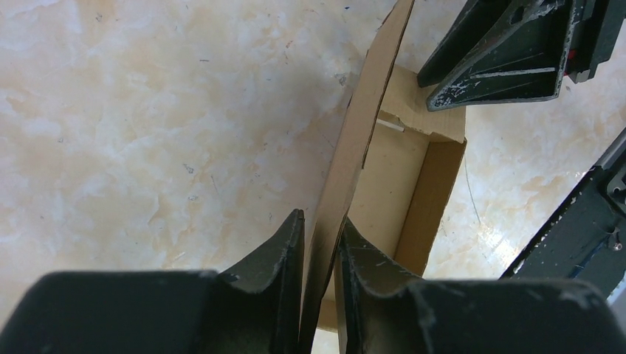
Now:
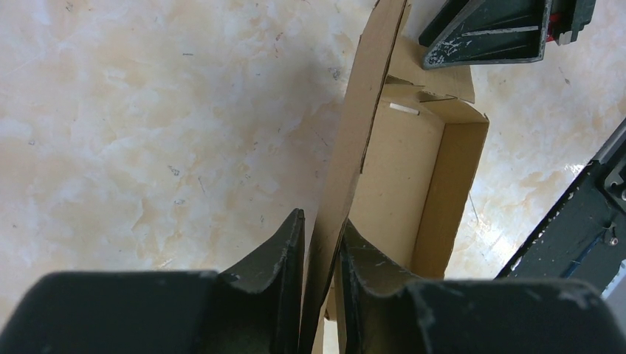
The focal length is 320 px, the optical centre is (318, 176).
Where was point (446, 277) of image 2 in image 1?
[447, 277]
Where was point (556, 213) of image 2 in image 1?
[559, 217]
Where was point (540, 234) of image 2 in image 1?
[543, 238]
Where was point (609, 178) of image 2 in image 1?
[611, 183]
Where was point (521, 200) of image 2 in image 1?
[523, 204]
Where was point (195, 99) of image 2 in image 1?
[210, 102]
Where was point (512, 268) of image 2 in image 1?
[515, 270]
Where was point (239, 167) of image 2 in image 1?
[249, 166]
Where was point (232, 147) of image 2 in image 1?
[244, 148]
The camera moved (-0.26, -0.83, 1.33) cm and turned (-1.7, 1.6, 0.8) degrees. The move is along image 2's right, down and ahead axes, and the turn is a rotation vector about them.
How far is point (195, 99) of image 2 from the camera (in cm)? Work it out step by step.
Match in image 1: (210, 102)
Lens distortion: small
Corrected for the turn = (210, 102) rotated by (1.7, -1.6, -0.8) degrees = (198, 93)
Disparity in y = 93 − 99 = -6 px, too small to triangulate
Depth by eye ≈ 24.9 cm
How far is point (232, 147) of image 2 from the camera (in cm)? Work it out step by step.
Match in image 1: (244, 148)
Lens distortion: small
Corrected for the turn = (244, 148) rotated by (1.7, -1.6, -0.8) degrees = (234, 139)
Disparity in y = 139 − 147 = -8 px, too small to triangulate
Depth by eye ≈ 25.9 cm
